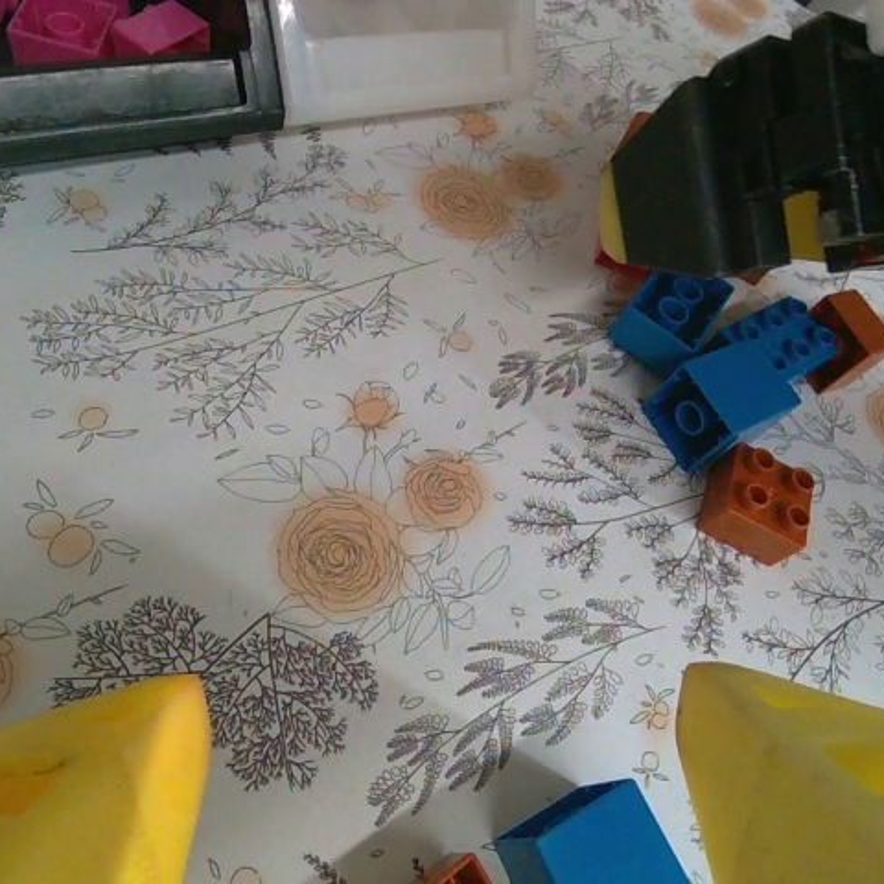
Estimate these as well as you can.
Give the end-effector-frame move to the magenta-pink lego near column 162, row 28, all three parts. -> left by 104 mm / up by 96 mm / forward by 242 mm
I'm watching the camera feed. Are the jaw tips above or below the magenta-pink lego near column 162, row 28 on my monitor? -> below
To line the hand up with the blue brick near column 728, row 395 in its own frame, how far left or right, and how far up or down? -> right by 104 mm / down by 24 mm
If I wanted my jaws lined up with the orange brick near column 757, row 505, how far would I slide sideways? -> right by 109 mm
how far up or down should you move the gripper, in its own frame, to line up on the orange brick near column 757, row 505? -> down by 53 mm
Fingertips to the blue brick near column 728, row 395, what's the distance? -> 199 mm
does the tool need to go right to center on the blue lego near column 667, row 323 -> yes
